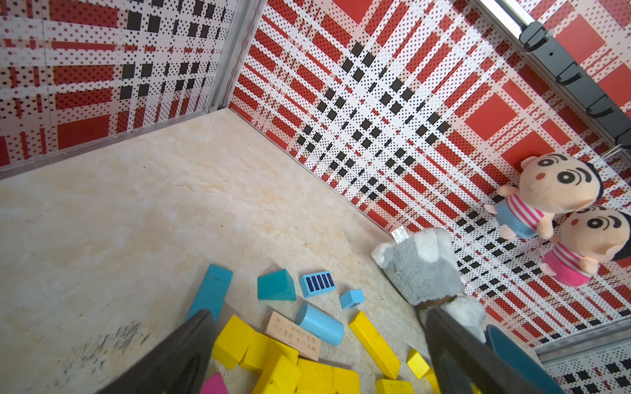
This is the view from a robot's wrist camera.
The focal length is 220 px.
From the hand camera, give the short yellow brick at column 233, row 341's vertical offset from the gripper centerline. 5.2 inches down
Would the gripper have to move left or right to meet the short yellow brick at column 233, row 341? Left
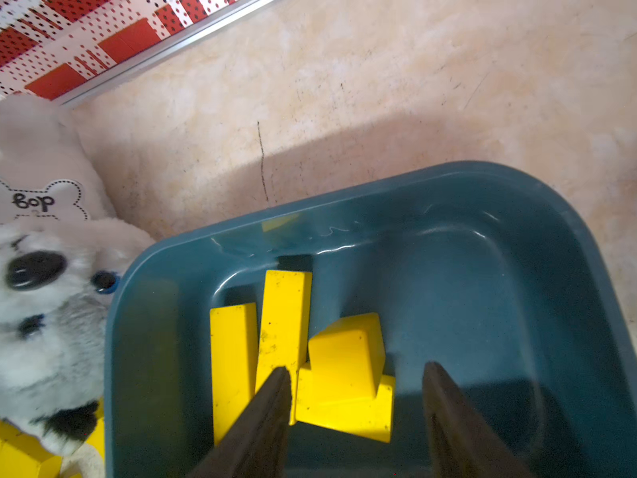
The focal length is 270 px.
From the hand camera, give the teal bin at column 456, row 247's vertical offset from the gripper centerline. 0.2 inches up
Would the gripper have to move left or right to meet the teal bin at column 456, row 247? Right
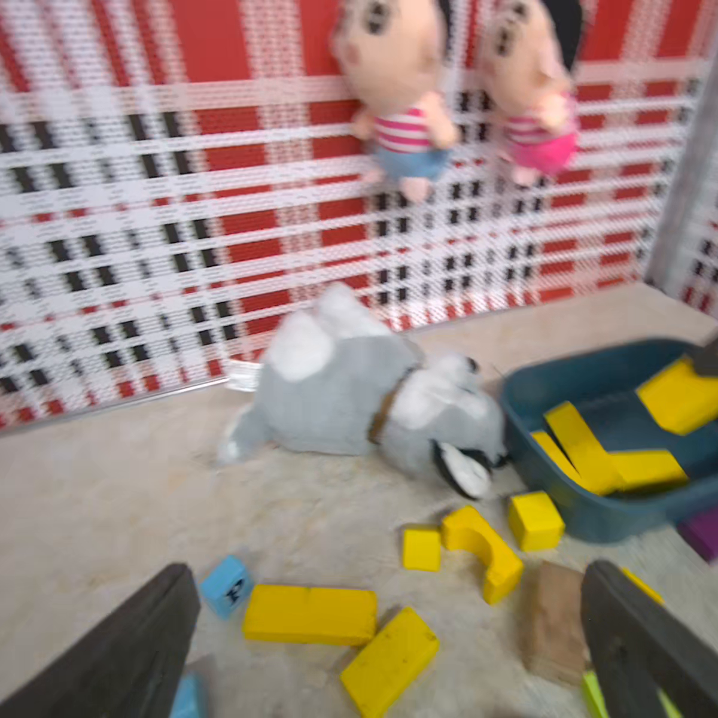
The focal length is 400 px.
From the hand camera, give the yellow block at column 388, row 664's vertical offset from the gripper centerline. 7.6 inches down
